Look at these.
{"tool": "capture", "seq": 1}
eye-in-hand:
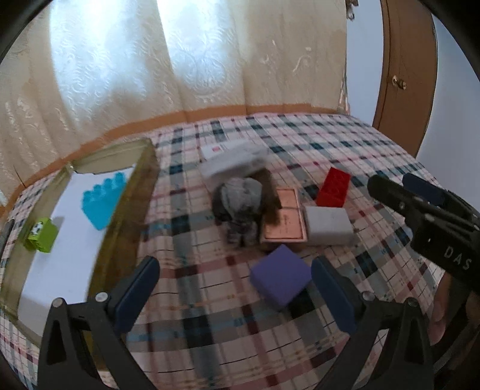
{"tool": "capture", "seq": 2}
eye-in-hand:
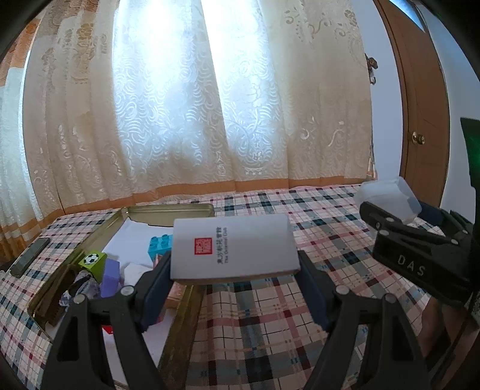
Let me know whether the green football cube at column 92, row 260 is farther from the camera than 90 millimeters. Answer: Yes
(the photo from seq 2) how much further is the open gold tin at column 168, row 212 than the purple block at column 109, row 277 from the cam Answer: 166 millimeters
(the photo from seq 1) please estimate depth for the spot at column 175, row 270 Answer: 152 millimeters
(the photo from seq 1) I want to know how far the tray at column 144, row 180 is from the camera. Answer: 201 millimeters
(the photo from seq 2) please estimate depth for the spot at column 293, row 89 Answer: 381 millimeters
